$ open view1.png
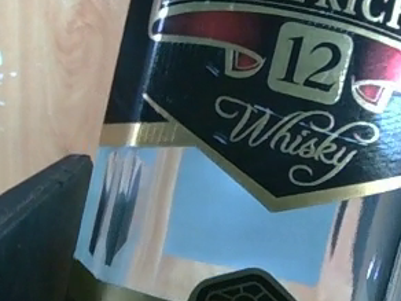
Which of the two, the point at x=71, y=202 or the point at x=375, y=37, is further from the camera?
The point at x=71, y=202

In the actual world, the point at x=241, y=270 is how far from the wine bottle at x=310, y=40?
3.8 centimeters

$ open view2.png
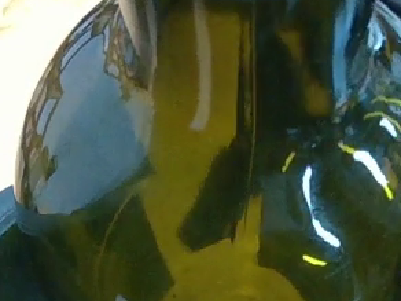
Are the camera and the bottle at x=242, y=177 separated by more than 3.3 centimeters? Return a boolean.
True

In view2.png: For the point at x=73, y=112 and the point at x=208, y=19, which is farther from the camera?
The point at x=73, y=112

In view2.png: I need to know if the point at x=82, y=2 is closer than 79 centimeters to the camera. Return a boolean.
True

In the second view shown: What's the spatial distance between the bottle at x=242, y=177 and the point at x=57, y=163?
2.9 centimeters

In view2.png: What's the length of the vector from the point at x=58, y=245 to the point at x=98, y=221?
1.0 centimeters

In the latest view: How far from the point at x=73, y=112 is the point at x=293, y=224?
3.5 centimeters

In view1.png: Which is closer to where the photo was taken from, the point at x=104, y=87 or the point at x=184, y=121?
The point at x=184, y=121

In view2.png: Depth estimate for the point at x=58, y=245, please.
9.1 centimeters

